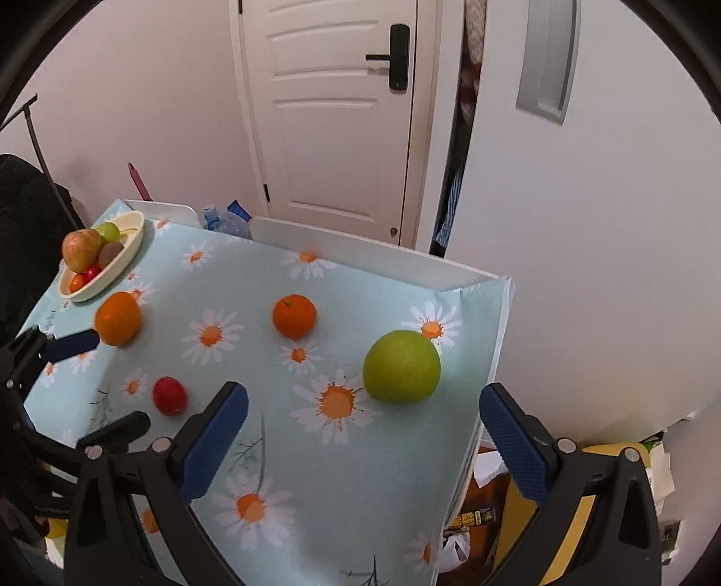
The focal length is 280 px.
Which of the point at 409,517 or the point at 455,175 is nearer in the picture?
the point at 409,517

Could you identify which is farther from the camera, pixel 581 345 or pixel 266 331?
pixel 581 345

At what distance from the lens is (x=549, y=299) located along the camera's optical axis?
0.956ft

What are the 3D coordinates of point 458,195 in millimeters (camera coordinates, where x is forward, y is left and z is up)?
(253, -99, 114)

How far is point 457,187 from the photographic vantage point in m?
0.247

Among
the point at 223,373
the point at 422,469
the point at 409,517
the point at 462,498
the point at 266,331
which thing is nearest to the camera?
the point at 462,498

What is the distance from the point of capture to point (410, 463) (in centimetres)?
16.4

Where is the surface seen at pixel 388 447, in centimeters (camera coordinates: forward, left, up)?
(17.2, -1.9, -9.6)

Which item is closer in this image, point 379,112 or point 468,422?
point 468,422

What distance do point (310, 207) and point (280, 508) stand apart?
1383mm

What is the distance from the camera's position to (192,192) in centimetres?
96.3

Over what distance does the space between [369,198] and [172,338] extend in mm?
1110

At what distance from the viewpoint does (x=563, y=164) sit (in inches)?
6.94

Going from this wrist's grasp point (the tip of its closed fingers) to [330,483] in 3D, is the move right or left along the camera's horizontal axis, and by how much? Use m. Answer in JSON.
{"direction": "left", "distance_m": 0.021}

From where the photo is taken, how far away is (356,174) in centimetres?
110.9

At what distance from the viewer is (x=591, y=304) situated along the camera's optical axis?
26.5 cm

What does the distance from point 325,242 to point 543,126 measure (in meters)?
0.237

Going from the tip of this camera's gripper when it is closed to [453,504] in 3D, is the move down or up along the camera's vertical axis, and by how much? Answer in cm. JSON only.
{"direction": "down", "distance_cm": 7.0}

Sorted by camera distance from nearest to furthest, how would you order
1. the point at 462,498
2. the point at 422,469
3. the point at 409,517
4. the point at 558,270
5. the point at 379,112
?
the point at 462,498
the point at 409,517
the point at 422,469
the point at 558,270
the point at 379,112

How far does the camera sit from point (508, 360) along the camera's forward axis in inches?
16.50

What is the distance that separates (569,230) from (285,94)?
119.4cm

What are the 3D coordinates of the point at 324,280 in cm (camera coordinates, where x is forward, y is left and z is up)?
(26.5, 3.6, 2.6)

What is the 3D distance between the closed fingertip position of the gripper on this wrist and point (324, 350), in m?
0.097

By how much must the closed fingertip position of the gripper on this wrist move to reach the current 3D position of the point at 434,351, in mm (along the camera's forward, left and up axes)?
(40, -45, 9)

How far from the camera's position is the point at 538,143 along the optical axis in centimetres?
17.4

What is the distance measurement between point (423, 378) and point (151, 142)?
115.3cm

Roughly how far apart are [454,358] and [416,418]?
5.7cm
